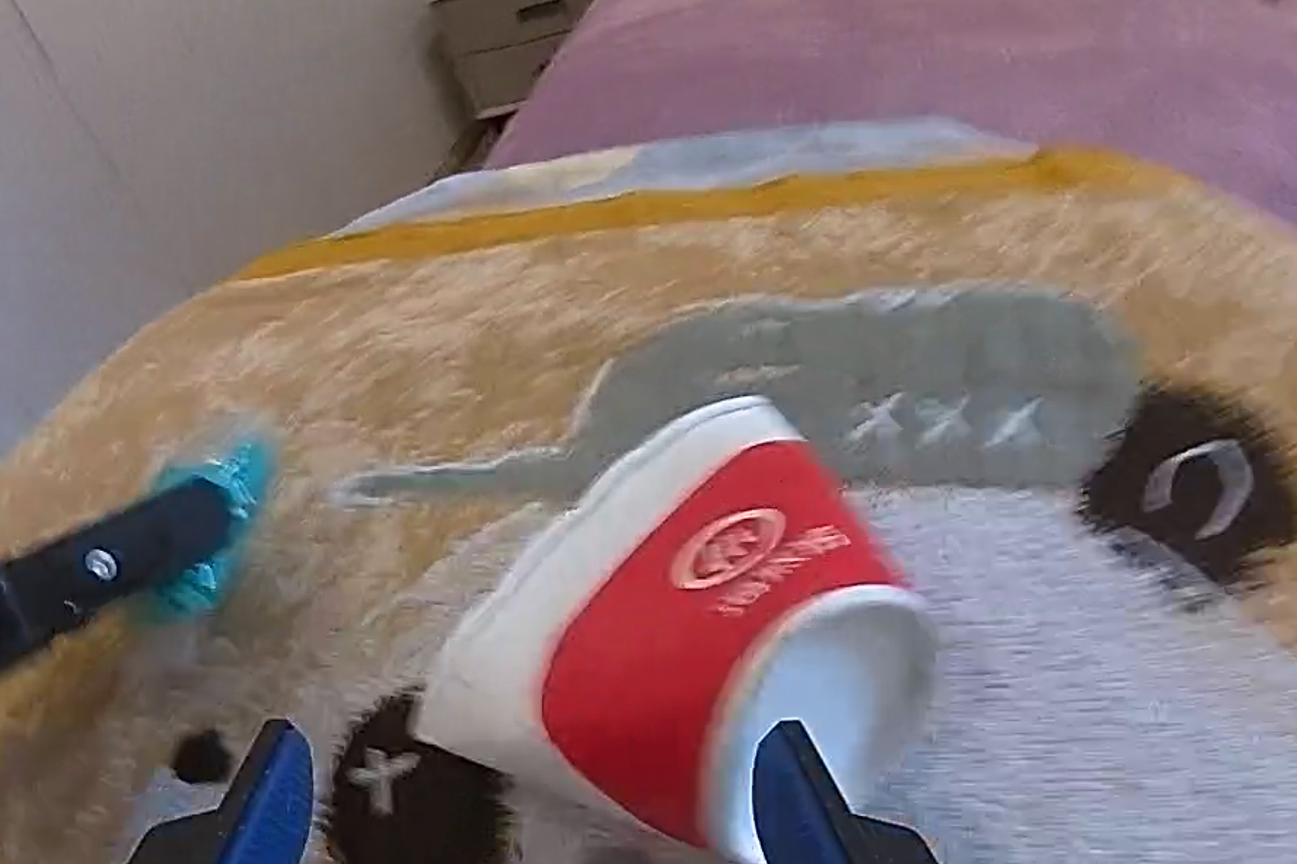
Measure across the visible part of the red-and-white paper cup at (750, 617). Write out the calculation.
Actual span ≈ 6.6 cm
Opposite edges: (570, 794), (854, 516)
Span in the image = √((854 − 570)² + (794 − 516)²) = 397 px
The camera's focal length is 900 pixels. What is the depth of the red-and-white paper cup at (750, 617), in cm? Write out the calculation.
Distance from the camera = focal length × actual span ÷ span in the image = 900 × 6.6 ÷ 397 = 15.0 cm
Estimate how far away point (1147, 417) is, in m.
0.17
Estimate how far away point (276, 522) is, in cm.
24.7
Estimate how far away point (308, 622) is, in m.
0.22
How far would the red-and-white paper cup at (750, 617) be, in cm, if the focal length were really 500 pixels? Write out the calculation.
Distance from the camera = focal length × actual span ÷ span in the image = 500 × 6.6 ÷ 397 = 8.3 cm
